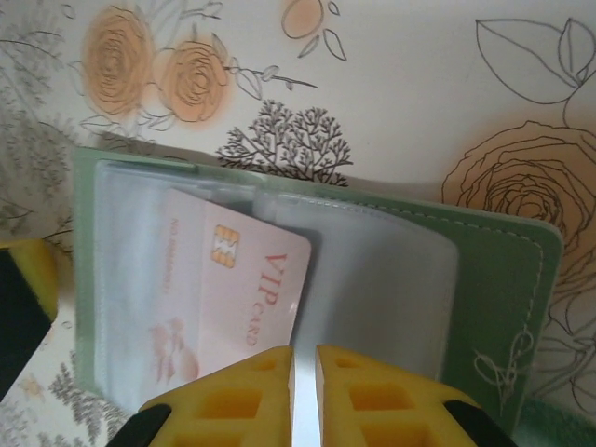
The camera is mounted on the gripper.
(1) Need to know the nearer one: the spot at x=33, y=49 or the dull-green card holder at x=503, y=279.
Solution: dull-green card holder at x=503, y=279
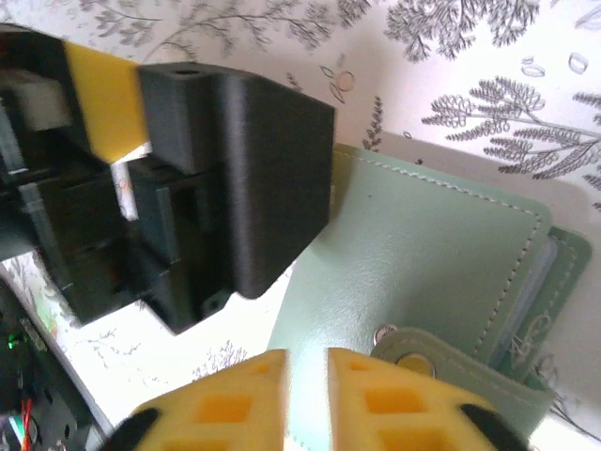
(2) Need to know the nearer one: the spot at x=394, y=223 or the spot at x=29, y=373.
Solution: spot at x=394, y=223
